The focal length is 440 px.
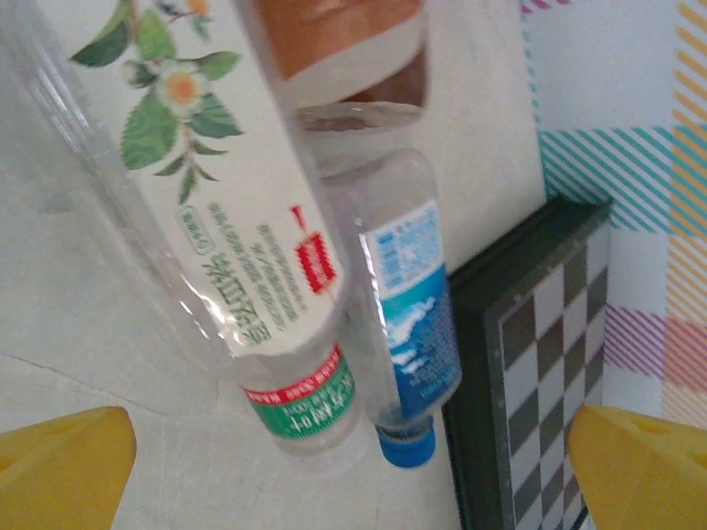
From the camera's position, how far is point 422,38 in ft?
0.449

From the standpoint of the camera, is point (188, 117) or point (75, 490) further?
point (188, 117)

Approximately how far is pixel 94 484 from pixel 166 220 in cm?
5.5

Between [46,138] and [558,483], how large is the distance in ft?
1.462

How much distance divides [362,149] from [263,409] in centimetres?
12.8

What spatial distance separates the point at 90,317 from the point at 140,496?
0.259 ft

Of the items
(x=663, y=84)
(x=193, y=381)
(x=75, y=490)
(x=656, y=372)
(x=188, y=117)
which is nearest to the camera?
(x=75, y=490)

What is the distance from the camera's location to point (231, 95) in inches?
4.04

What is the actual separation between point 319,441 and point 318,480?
0.295 ft

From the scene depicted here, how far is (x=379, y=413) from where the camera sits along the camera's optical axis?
19.1 cm

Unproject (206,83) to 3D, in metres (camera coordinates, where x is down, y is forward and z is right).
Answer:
(-0.042, 0.098, -0.032)

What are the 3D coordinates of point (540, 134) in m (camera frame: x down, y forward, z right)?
(-0.105, 0.343, 0.154)

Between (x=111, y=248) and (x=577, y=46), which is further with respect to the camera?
(x=577, y=46)

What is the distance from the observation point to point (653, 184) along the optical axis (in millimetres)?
311

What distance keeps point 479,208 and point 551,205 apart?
0.091 metres

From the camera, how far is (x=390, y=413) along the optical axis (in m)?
0.189

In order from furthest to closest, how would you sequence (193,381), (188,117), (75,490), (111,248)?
1. (193,381)
2. (111,248)
3. (188,117)
4. (75,490)

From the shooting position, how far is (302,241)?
0.125m

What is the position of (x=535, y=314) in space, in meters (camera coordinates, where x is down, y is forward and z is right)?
(0.031, 0.283, 0.123)

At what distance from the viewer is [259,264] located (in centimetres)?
11.7

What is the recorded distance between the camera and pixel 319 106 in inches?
5.03

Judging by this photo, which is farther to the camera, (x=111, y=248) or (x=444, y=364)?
(x=444, y=364)

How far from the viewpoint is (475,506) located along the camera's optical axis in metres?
0.338
